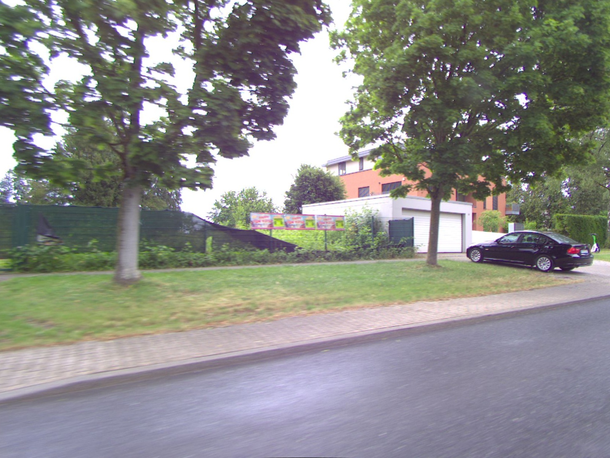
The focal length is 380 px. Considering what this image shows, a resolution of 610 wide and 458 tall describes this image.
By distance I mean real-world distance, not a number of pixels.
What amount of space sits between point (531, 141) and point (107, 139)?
12.5 meters

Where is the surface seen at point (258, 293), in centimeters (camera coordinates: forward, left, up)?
(760, 94, -125)

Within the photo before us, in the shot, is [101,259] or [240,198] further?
[240,198]

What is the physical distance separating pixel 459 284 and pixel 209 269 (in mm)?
6549

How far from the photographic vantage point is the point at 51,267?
417 inches

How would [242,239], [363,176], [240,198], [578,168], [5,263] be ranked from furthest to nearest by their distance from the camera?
[240,198] > [363,176] > [578,168] > [242,239] > [5,263]

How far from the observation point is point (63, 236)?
11109 millimetres

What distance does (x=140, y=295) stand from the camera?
6939 mm

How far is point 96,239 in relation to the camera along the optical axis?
11514 mm

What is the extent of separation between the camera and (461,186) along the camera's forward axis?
14.4m

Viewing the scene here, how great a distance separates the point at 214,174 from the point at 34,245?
7162mm

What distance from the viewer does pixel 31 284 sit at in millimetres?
7781

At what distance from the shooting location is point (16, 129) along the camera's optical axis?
5960 mm

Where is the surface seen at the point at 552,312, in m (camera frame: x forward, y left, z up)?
(6.89, -4.58, -1.49)

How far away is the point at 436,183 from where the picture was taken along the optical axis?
1280 cm

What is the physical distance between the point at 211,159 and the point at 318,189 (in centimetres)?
2026

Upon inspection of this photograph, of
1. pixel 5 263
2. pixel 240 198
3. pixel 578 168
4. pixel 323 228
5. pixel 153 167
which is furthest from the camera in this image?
pixel 240 198

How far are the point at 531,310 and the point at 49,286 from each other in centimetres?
929

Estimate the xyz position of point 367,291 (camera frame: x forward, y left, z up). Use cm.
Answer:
(822, -137, -132)

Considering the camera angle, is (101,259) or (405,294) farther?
(101,259)

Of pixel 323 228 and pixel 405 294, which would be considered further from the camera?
pixel 323 228

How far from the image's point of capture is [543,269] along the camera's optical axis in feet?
39.9

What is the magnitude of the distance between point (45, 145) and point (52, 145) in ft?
0.36
